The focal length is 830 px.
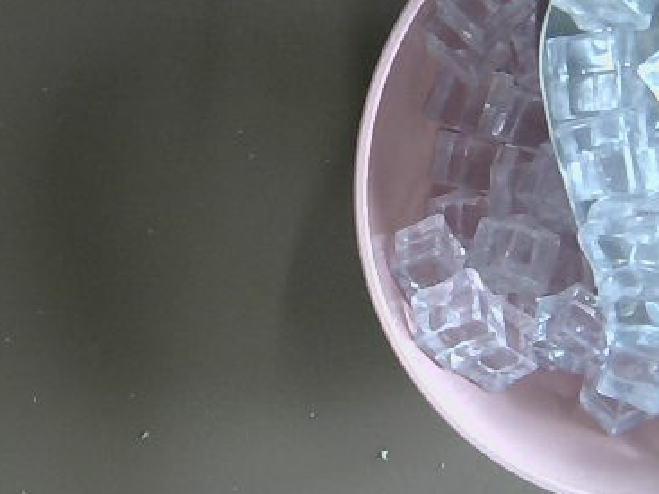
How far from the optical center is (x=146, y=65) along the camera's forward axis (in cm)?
31.5

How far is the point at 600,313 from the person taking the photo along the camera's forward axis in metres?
0.275

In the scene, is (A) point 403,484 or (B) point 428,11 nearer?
(B) point 428,11

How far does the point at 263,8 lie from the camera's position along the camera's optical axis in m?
0.316

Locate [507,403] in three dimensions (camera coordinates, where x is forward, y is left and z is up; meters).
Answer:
(0.289, -0.061, -0.053)

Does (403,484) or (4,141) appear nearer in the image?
(4,141)

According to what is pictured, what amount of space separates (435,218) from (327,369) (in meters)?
0.087

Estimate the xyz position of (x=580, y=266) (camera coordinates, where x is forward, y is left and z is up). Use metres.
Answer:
(0.284, -0.085, -0.007)

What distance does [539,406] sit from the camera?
0.298 metres

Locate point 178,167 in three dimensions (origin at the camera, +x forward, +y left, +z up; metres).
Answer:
(0.324, 0.059, 0.031)

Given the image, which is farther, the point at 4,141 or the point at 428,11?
the point at 4,141

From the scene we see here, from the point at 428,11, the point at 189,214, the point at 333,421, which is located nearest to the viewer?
the point at 428,11

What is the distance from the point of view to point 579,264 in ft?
0.932

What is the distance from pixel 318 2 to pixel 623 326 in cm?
16.2

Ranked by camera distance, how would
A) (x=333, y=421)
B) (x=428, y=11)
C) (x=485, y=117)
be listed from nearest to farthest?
1. (x=428, y=11)
2. (x=485, y=117)
3. (x=333, y=421)

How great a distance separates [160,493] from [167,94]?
0.536ft

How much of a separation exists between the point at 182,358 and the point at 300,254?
64 mm

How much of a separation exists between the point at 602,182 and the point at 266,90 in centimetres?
13.5

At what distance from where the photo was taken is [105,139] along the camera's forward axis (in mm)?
319

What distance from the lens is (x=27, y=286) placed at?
1.066 feet

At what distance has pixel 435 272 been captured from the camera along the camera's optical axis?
0.933 feet

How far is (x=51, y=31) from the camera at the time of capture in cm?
30.9

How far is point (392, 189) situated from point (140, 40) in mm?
114
